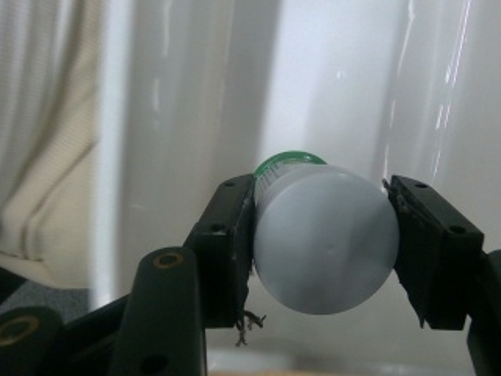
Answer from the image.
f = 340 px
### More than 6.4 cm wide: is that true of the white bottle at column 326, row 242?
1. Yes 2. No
2

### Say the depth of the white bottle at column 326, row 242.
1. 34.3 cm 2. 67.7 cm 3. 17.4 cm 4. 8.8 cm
4

